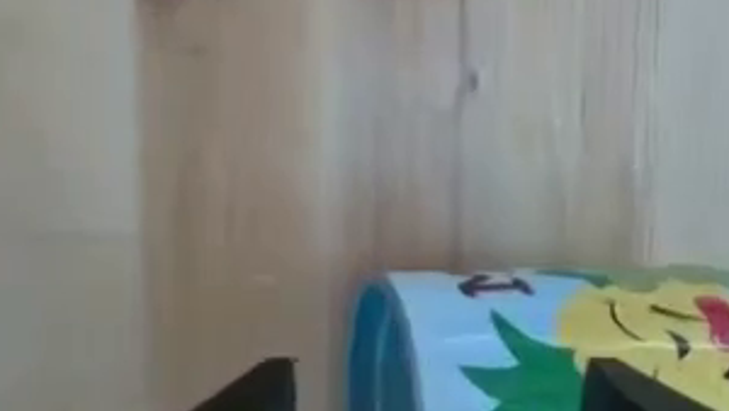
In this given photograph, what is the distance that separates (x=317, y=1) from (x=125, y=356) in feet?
0.308

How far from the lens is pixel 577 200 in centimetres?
20.4

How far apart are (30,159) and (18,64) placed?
0.067 feet

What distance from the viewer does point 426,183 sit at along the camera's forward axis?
0.194 m

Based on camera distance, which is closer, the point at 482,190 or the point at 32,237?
the point at 32,237

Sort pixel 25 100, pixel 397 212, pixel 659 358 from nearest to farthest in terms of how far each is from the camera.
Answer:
pixel 659 358
pixel 25 100
pixel 397 212

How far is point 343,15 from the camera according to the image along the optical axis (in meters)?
0.187

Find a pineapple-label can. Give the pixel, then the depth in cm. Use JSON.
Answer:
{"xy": [492, 383], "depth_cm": 13.9}

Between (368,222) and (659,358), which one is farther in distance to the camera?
(368,222)

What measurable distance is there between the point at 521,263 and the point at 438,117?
0.043m

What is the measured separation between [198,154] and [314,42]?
37 millimetres

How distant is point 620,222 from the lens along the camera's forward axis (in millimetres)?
207

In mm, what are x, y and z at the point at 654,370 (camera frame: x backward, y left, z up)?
(-144, -54, -31)

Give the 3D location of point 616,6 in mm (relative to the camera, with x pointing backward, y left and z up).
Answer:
(-201, -64, 50)

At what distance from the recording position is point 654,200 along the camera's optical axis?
0.683 feet

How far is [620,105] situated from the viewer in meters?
0.204

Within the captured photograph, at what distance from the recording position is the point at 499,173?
0.650ft

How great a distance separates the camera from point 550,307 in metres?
0.150
